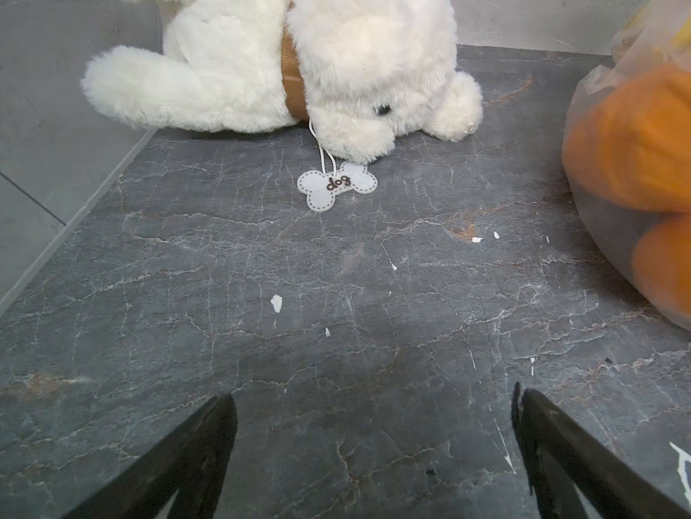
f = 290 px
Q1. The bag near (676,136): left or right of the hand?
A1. Confirmed: right.

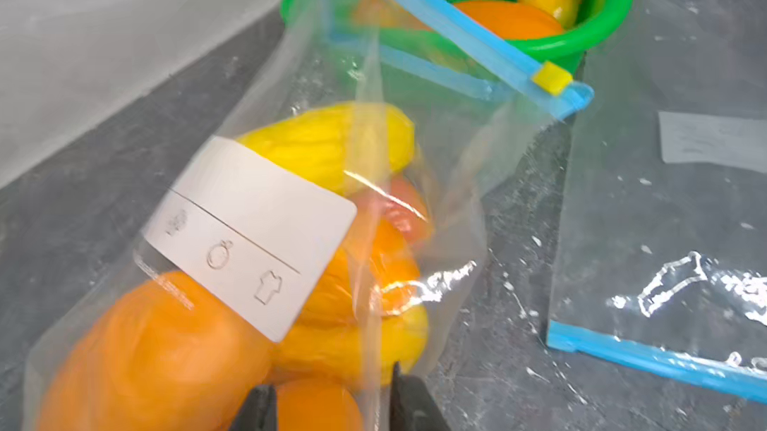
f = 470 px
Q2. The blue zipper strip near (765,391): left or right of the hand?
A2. Confirmed: right.

